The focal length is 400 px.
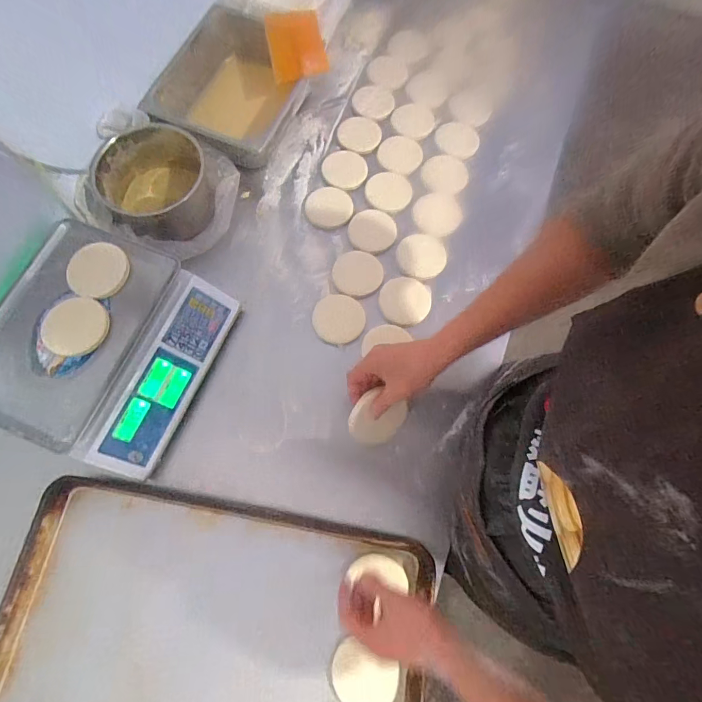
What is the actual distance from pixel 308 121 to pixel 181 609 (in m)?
0.960

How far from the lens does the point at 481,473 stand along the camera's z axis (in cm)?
48.9

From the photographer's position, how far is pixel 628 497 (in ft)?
0.817

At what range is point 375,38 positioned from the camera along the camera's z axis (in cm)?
105.6

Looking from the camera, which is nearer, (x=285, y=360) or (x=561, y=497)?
(x=561, y=497)

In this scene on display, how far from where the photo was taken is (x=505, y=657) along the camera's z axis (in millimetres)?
428

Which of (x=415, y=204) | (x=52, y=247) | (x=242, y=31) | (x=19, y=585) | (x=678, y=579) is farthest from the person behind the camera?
(x=242, y=31)

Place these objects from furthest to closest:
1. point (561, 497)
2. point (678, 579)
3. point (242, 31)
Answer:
point (242, 31), point (561, 497), point (678, 579)

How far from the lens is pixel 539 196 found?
886 mm

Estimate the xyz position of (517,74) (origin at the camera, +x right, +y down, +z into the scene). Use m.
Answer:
(0.368, -0.611, 0.875)

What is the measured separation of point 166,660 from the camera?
591 mm

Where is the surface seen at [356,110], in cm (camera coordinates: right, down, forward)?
(1.2, -55.2, 89.7)

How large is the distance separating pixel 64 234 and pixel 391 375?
59.2 centimetres

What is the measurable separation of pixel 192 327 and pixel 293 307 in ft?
0.618

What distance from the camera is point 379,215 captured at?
0.810 meters

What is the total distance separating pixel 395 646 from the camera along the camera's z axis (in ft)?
1.495

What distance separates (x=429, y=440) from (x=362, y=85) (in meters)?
0.787

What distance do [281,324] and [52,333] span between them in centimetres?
35.8

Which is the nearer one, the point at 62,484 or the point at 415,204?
the point at 62,484

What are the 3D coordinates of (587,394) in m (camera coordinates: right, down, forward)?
(0.169, 0.030, 0.292)

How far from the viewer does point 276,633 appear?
0.620m

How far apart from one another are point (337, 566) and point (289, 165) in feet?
2.542

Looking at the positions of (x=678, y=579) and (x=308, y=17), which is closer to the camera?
(x=678, y=579)
